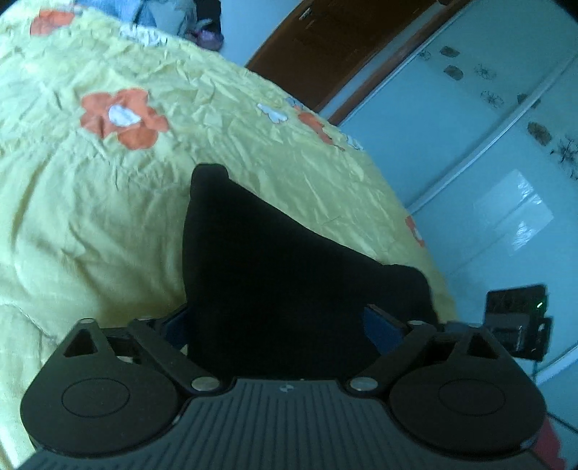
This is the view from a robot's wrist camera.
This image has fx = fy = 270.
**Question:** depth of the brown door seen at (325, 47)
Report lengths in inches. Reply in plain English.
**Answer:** The camera depth at the brown door seen at (325, 47) is 75.1 inches.

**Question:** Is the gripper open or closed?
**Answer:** Open

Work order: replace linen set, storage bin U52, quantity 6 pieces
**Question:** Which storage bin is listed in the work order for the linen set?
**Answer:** U52

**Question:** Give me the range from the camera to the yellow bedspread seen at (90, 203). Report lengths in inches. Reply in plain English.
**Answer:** From the viewpoint of this photo, the yellow bedspread seen at (90, 203) is 5.2 inches away.

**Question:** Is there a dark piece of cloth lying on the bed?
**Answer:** Yes, a dark piece of cloth is lying on the bed.

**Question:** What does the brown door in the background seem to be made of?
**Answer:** Wood

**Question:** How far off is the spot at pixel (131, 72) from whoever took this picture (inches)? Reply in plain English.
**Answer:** Looking through the camera, the spot at pixel (131, 72) is about 9.2 inches away.

